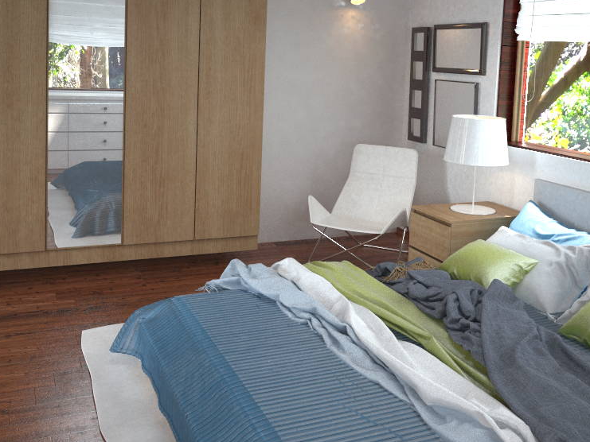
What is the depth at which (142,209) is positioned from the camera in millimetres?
4389

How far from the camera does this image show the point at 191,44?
425cm

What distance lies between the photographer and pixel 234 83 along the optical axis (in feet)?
14.5

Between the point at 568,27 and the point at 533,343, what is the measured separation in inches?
89.2

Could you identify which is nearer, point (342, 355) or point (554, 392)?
point (554, 392)

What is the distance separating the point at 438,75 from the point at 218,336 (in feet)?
9.97

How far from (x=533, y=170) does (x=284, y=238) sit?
6.66 ft

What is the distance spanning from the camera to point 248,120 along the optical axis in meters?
4.50

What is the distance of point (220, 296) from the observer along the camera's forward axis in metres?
3.33

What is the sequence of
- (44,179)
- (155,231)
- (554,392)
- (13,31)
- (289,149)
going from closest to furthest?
(554,392)
(13,31)
(44,179)
(155,231)
(289,149)

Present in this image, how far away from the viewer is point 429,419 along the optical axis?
223 centimetres

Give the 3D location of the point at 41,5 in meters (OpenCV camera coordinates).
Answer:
(-1.43, -1.22, 3.89)

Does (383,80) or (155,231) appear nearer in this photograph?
(155,231)

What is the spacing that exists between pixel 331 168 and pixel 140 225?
1695 mm

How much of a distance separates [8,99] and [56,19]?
0.53m

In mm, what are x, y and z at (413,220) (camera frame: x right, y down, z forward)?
(748, -3, 4390)

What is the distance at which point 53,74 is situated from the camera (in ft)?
13.2

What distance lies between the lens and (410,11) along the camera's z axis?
540cm

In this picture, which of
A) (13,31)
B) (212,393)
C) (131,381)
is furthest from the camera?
(13,31)

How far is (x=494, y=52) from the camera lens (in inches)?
176

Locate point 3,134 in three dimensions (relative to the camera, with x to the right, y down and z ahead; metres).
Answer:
(-1.64, -0.49, 3.99)

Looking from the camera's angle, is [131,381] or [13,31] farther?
[13,31]

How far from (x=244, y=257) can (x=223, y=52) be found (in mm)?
1484
